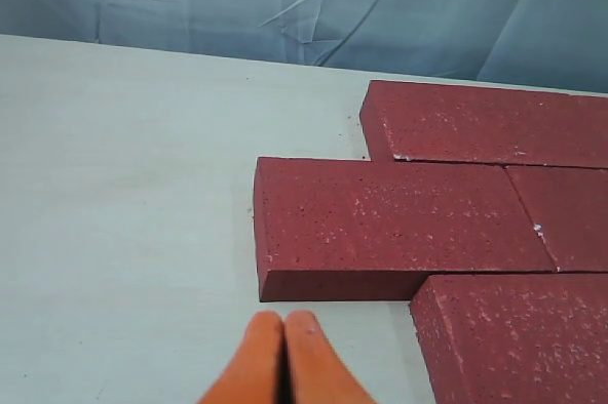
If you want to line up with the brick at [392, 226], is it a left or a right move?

Right

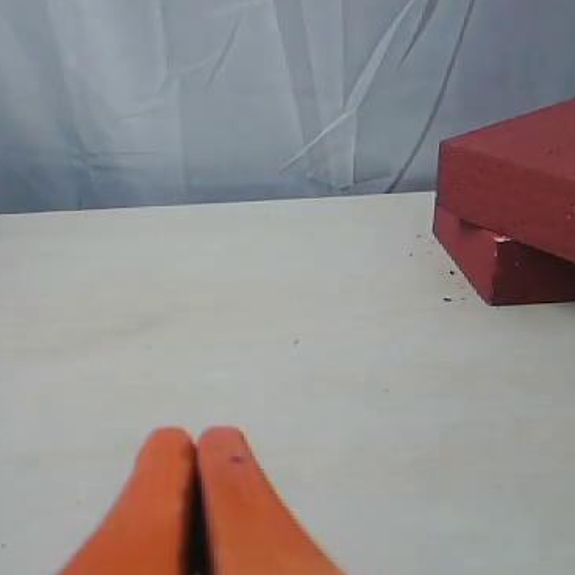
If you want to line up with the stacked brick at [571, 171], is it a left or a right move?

Right

